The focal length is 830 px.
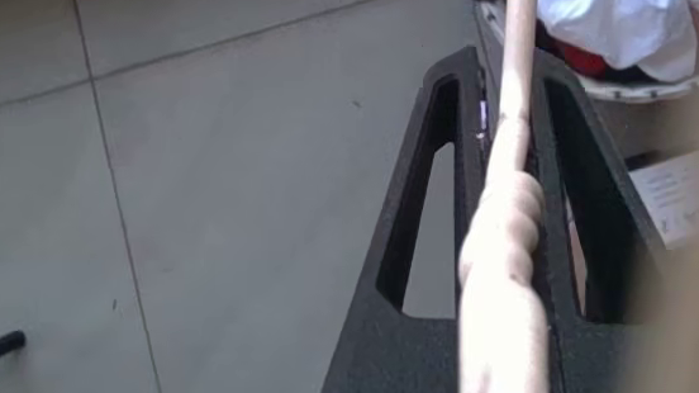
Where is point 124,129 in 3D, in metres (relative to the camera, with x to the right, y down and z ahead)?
(-0.331, -0.102, 1.253)

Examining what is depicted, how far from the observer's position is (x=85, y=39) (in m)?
1.259

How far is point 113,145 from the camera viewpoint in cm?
125.5

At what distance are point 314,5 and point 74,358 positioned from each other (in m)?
0.620

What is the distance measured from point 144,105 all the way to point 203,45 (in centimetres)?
12.5

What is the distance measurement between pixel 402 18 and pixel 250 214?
1.197ft

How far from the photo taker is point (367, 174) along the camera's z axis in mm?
1207

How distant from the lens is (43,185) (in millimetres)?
1267

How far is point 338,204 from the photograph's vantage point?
1.215m

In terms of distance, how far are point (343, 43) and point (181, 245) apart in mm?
378

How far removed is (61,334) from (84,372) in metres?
0.064

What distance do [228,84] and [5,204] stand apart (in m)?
0.376

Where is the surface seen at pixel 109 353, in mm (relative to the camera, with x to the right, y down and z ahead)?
(-342, 221, 1250)

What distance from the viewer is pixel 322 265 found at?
3.996ft

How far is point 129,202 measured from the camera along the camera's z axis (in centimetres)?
125.0

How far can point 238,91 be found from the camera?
1231 mm

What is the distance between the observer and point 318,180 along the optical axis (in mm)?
1218

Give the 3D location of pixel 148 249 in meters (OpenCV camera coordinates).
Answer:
(-0.289, 0.073, 1.244)
